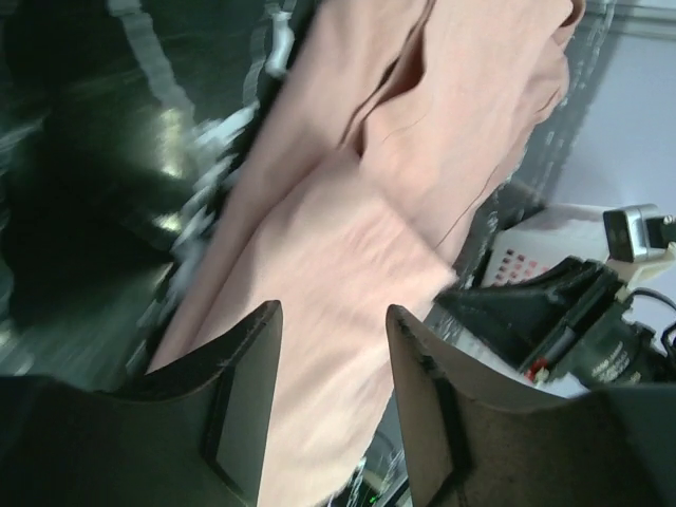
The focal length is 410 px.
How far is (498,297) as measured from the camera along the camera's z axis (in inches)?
12.50

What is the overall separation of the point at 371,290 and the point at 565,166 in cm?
52.0

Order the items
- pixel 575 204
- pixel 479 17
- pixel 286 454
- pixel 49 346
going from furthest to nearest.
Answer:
1. pixel 575 204
2. pixel 286 454
3. pixel 479 17
4. pixel 49 346

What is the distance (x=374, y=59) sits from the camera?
15.8cm

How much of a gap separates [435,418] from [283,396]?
141 millimetres

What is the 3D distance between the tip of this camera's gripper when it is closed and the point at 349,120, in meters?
0.08

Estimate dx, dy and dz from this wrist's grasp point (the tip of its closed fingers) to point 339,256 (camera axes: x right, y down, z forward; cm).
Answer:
(0.2, -2.0, 4.9)

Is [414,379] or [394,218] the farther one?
[394,218]

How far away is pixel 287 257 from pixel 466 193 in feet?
0.54

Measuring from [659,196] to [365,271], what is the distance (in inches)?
23.91

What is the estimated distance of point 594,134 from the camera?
59.6 cm

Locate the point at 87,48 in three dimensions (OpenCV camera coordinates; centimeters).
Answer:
(-5.9, -4.9, 9.5)

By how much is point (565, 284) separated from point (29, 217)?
12.26 inches

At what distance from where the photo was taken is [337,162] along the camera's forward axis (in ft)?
0.55

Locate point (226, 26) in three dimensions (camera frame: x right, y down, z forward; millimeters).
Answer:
(-33, -67, 118)

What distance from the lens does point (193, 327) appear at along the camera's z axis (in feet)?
0.49

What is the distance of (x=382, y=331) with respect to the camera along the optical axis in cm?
24.4

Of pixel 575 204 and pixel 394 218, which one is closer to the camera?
pixel 394 218

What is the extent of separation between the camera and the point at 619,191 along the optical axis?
0.60 meters

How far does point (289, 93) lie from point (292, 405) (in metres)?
0.15

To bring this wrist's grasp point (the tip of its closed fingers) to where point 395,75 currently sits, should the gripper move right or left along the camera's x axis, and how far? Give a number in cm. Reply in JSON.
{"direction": "right", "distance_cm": 2.5}

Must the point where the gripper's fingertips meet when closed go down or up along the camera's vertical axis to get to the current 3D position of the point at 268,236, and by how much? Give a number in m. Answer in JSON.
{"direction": "up", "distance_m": 0.027}

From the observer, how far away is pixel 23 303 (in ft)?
0.35

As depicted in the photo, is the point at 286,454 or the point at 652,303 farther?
the point at 652,303

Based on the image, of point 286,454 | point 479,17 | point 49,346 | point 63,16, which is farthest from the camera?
point 286,454

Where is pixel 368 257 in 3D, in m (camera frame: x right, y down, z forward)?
(0.015, 0.000, 0.212)

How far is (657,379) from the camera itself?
29.2 centimetres
